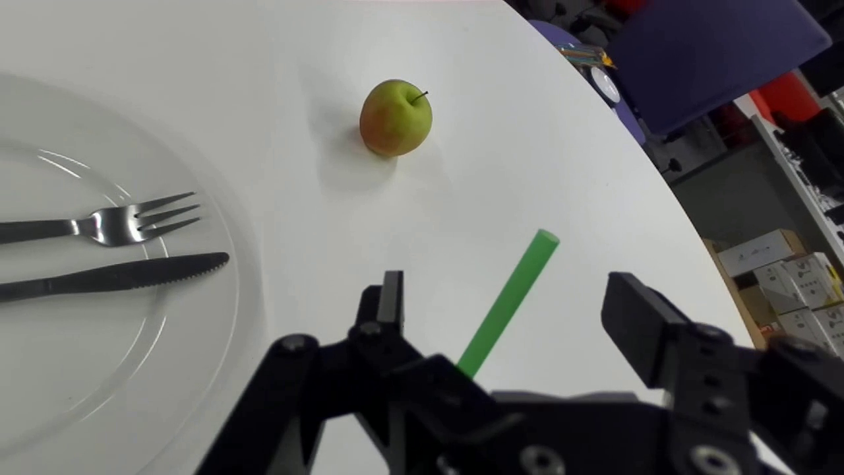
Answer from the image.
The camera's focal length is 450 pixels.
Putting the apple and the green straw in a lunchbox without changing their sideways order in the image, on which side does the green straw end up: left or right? right
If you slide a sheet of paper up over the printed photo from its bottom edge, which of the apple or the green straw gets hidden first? the green straw
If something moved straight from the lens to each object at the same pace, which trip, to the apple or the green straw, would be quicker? the green straw
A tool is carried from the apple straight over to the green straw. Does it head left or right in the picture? right
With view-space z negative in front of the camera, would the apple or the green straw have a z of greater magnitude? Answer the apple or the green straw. the apple
